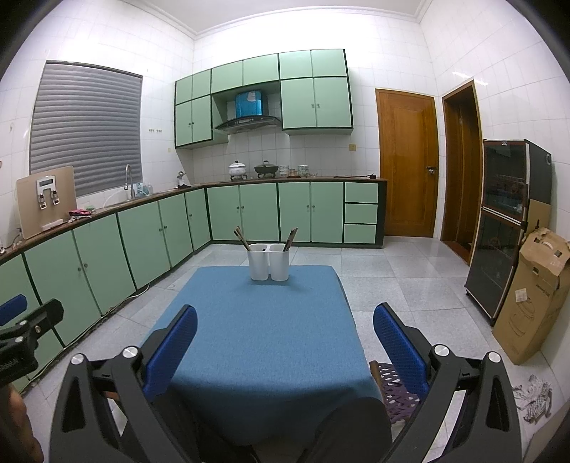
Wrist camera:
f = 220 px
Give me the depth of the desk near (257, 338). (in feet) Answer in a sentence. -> The desk near (257, 338) sits about 1.7 feet away.
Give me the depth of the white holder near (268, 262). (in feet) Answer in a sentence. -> The white holder near (268, 262) sits about 2.6 feet away.
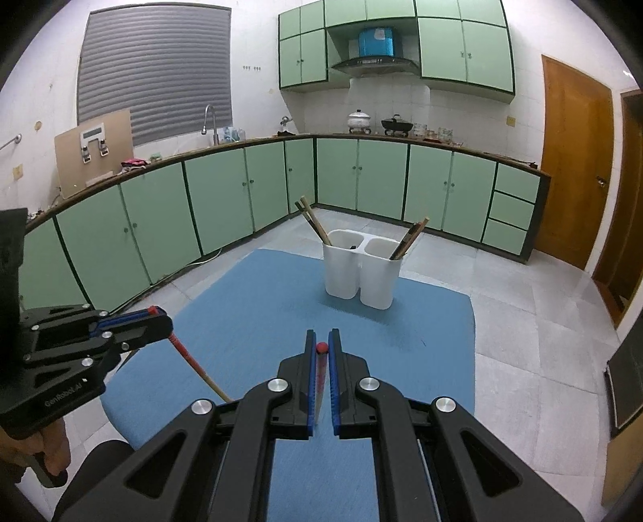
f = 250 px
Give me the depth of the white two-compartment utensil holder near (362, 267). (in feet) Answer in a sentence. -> The white two-compartment utensil holder near (362, 267) sits about 1.5 feet away.
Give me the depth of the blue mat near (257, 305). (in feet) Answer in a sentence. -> The blue mat near (257, 305) sits about 1.6 feet away.
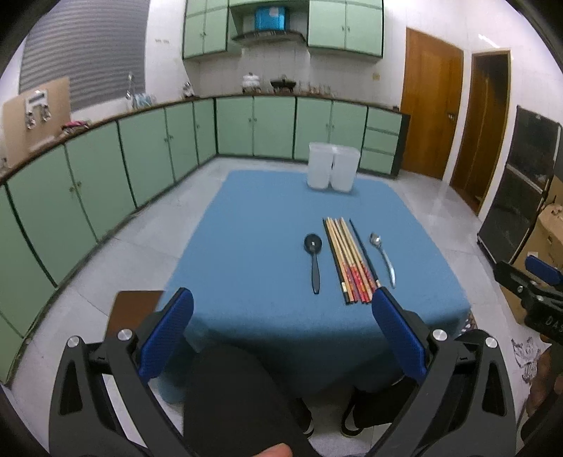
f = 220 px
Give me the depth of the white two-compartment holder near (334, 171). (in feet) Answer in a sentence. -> The white two-compartment holder near (334, 171) sits about 2.0 feet away.
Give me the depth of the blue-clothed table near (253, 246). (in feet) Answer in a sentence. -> The blue-clothed table near (253, 246) sits about 1.4 feet away.
